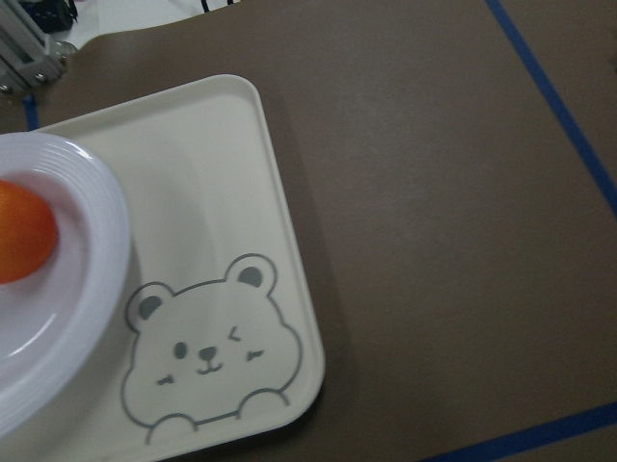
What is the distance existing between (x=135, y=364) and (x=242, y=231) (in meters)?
0.110

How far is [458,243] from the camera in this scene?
0.289 meters

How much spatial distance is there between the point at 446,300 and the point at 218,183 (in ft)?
0.591

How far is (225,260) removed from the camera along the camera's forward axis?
0.306 meters

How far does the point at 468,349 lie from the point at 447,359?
13mm

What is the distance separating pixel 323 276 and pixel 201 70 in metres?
0.212

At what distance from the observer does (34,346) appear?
11.77 inches

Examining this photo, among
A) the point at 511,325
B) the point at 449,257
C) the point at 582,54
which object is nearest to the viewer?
the point at 511,325

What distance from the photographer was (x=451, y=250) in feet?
0.944

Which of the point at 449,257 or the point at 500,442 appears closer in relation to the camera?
the point at 500,442

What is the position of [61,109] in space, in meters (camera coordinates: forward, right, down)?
(0.382, -0.214, -0.104)

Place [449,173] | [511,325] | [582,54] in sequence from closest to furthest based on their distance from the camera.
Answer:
[511,325] → [449,173] → [582,54]

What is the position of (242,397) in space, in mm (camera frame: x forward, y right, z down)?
(268, -40, 101)

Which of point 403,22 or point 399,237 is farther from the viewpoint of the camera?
point 403,22

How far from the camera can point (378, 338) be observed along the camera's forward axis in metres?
0.273

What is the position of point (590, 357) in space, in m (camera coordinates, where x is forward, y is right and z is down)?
(0.253, 0.160, 0.073)

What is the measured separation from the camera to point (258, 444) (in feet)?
0.848

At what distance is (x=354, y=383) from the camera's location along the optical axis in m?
0.265

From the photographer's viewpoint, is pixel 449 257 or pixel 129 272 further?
pixel 129 272

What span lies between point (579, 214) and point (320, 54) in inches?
8.98

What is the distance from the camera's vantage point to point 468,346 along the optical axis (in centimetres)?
26.4

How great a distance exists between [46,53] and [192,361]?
0.294 meters

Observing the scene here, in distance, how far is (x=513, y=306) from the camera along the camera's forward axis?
26.9 cm
